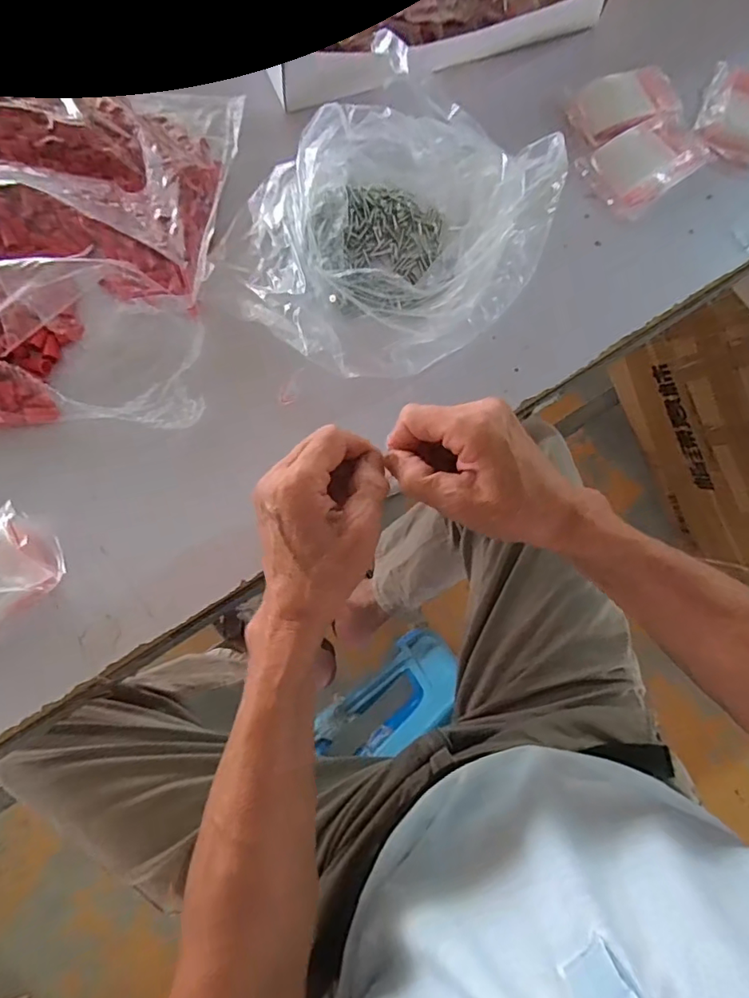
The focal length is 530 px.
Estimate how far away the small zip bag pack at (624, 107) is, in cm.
50.4
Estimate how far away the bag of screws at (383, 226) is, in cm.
43.4
